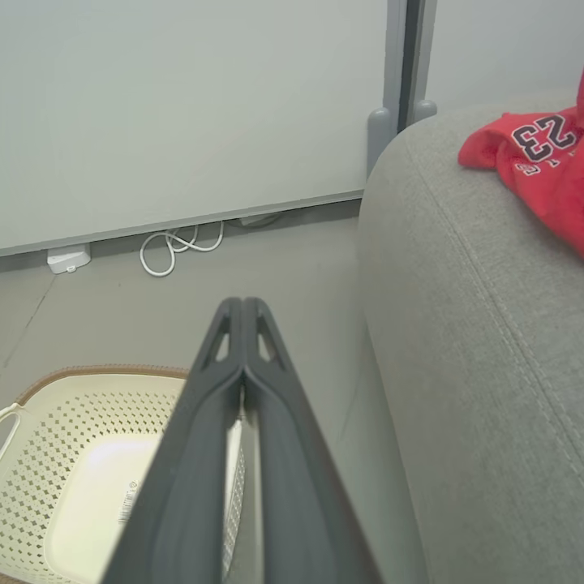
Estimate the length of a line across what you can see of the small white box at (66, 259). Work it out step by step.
True span ≈ 9.6 cm
Opposite edges: (47, 263), (89, 255)
Span in pixels = √((89 - 47)² + (263 - 255)²) = 43 px
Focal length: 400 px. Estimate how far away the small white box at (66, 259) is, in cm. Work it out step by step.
Depth = focal length × true span / span in pixels = 400 × 9.6 / 43 = 89.3 cm
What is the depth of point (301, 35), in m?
0.608
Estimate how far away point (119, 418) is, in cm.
54.8
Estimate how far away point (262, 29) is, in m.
0.602
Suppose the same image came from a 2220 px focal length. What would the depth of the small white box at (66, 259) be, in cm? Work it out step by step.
Depth = focal length × true span / span in pixels = 2220 × 9.6 / 43 = 495.6 cm
